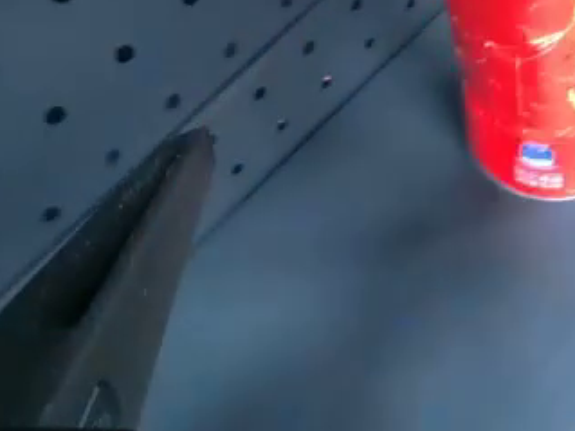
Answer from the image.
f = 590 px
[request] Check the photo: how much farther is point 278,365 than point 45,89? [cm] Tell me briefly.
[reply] Roughly 5.5 cm farther from the camera.
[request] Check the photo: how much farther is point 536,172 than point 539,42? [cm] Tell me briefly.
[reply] Roughly 5.0 cm farther from the camera.
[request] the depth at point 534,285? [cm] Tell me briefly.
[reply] About 19.9 cm.
